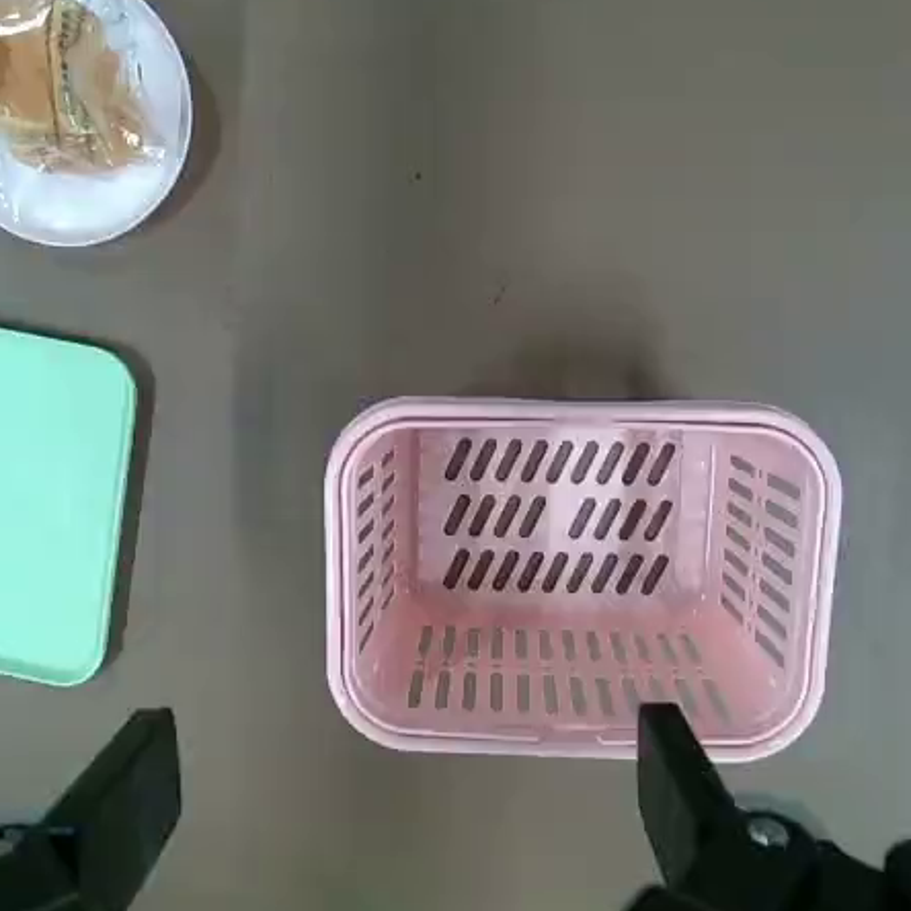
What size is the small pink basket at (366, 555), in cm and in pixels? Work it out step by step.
Physical size ≈ 27.7 cm
Opposite edges: (326, 571), (833, 587)
Apparent size = √((833 - 326)² + (587 - 571)²) = 507 px
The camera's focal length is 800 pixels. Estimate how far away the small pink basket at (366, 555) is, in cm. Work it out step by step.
Depth = focal length × physical size / apparent size = 800 × 27.7 / 507 = 43.7 cm
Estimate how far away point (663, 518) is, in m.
0.577
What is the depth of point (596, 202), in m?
0.546
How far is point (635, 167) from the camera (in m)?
0.541
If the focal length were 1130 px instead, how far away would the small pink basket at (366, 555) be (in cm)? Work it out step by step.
Depth = focal length × physical size / apparent size = 1130 × 27.7 / 507 = 61.7 cm
